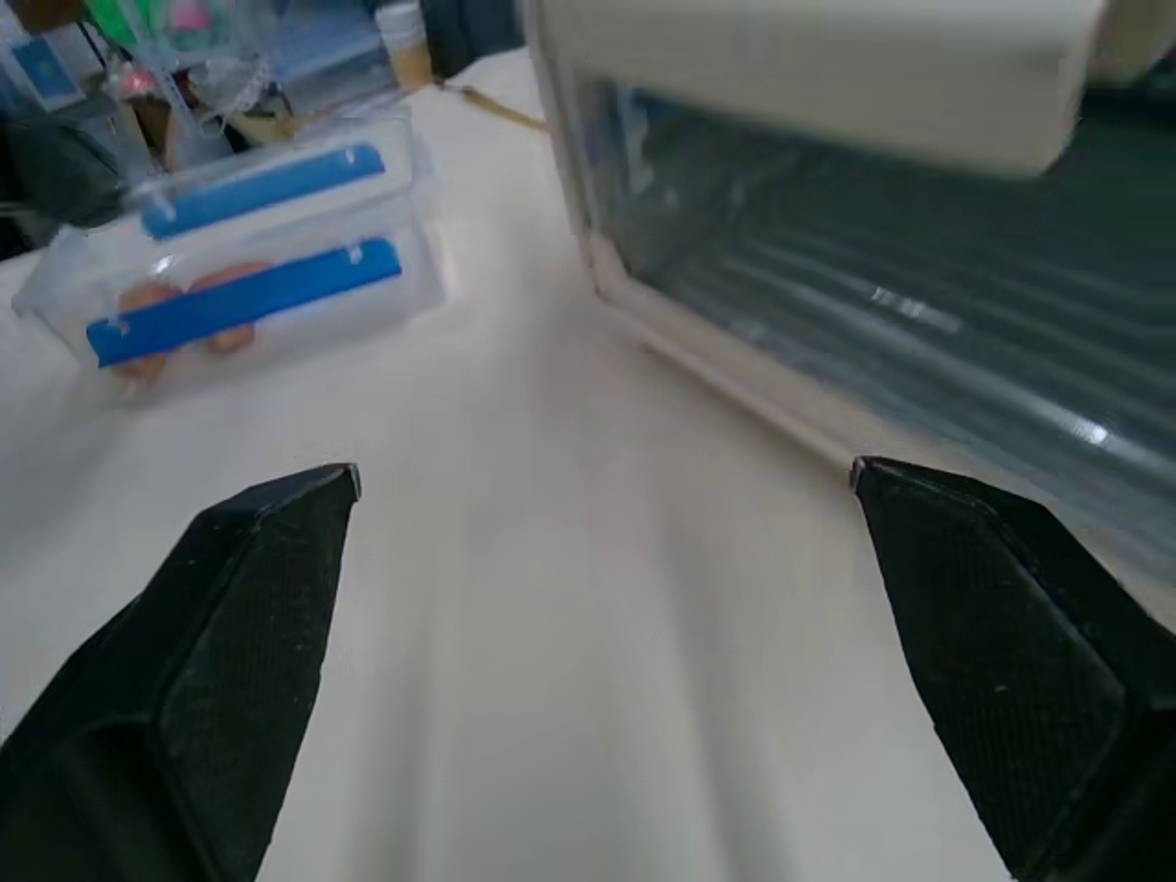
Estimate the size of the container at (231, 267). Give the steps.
Real span: about 18.4 cm
Edges: (45, 323), (416, 213)
Span in pixels = sqrt((416 - 45)^2 + (323 - 213)^2) = 387 px
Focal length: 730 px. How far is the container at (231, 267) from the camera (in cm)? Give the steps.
Distance from the camera = focal length * real span / span in pixels = 730 * 18.4 / 387 = 34.7 cm
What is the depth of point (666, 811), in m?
0.178
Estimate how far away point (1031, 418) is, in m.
0.209
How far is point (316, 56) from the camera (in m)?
0.948
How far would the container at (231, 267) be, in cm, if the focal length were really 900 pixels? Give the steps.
Distance from the camera = focal length * real span / span in pixels = 900 * 18.4 / 387 = 42.8 cm
